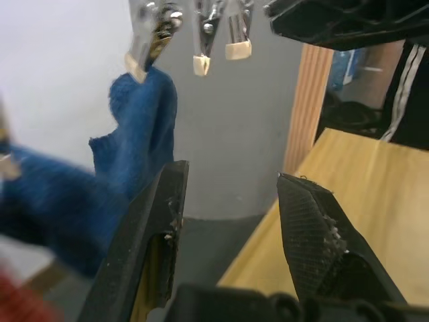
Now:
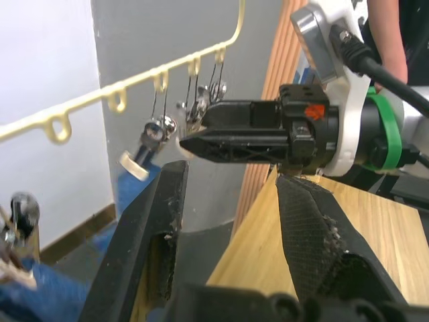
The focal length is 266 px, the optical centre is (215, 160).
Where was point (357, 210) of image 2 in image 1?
[419, 164]
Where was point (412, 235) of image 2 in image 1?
out of view
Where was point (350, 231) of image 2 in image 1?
on the gripper
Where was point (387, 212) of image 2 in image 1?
out of view
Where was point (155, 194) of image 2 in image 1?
on the gripper
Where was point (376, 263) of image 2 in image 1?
on the gripper
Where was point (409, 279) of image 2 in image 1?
out of view
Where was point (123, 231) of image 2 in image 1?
on the gripper
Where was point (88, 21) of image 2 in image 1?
out of view
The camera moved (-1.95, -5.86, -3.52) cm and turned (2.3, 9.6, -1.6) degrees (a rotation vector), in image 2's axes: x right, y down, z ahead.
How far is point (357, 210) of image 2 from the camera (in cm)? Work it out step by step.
In image 1: (419, 164)
Lens distortion: small
Corrected for the turn = (419, 164) rotated by (-2.3, -9.6, 1.6) degrees = (356, 178)
Shift in y = 178 - 210 = -32 px
Pixels from centre = 178 - 160 = 18 px
Depth = (focal length * move down - pixels from centre * move ahead) / shift = (266 * (-5.86) - 18 * (-3.52)) / (-32) = (-1558.76 - (-63.36)) / (-32) = -1495.4 / (-32) = 46.7 cm
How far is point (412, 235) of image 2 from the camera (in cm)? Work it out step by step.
In image 1: out of view, so can't triangulate
Estimated depth: about 41.1 cm
